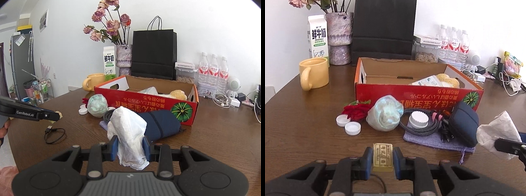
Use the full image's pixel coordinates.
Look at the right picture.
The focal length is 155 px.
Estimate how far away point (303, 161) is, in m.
0.219
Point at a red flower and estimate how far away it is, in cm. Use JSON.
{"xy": [357, 110], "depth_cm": 29.1}
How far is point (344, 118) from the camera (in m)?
0.306
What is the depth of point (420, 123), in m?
0.298
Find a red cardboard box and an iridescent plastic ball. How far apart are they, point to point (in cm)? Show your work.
Red cardboard box: at (417, 93), depth ~ 32.7 cm
Iridescent plastic ball: at (385, 115), depth ~ 26.4 cm
Gap in the image plane ~ 8.3 cm
Depth gap = 32.7 - 26.4 = 6.3 cm
Straight-line distance = sqrt(gap in the image plane**2 + depth gap**2) = sqrt(8.3**2 + 6.3**2) = 10.4 cm
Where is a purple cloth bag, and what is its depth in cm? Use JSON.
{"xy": [437, 142], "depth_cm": 27.2}
